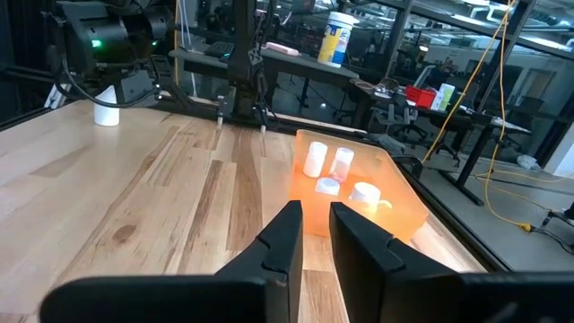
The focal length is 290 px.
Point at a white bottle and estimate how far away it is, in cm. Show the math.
Position in the image: (317, 148)
Edge pixels: (310, 177), (319, 143)
Apparent span = √((319 - 310)² + (177 - 143)²) = 35 px
True span ≈ 6.8 cm
Distance = focal length · true span / apparent span = 290 · 6.8 / 35 = 56.3 cm
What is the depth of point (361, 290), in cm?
7.2
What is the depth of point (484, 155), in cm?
362.8
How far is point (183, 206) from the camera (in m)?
0.382
